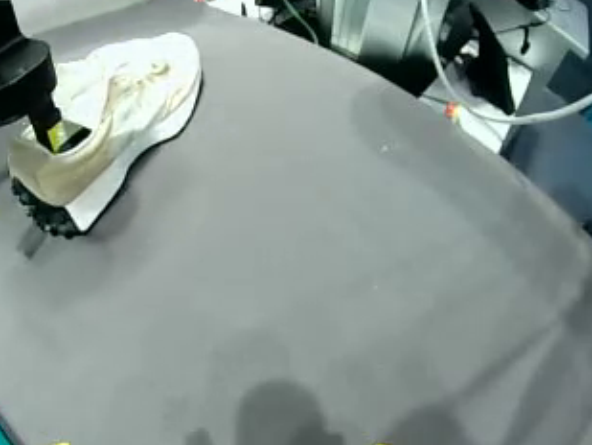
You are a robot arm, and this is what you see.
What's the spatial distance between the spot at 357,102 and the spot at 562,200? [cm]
153.2

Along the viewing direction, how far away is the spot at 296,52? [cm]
54.9

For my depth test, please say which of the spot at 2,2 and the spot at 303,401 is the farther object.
spot at 303,401

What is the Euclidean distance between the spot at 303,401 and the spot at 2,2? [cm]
38.6

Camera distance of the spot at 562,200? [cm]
154.8

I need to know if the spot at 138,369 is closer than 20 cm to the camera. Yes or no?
No

